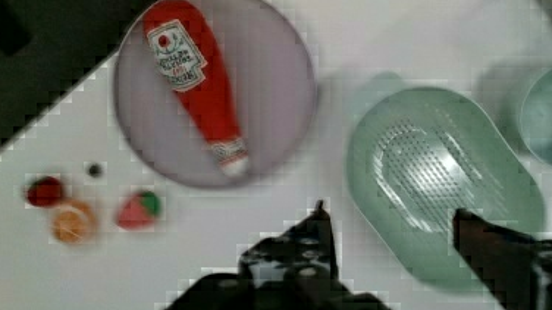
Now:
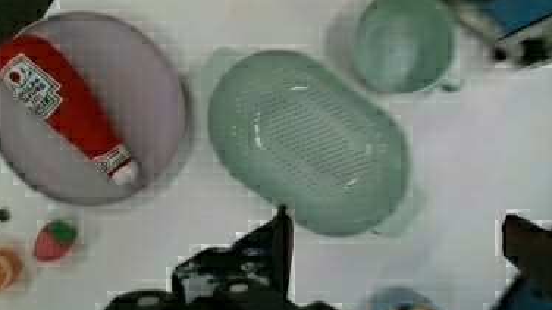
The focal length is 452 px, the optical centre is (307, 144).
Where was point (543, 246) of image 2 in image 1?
on the gripper
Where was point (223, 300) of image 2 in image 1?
on the gripper
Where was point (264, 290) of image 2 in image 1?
on the gripper
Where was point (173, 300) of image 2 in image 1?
on the gripper
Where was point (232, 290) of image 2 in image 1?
on the gripper
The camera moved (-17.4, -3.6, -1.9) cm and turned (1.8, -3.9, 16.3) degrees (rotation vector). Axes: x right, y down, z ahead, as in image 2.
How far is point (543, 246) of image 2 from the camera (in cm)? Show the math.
Match in image 1: it moves with the camera, so can't triangulate
Depth by eye ≈ 14.6 cm
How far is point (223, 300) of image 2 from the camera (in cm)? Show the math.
Match in image 1: it moves with the camera, so can't triangulate
Depth by eye ≈ 9.9 cm
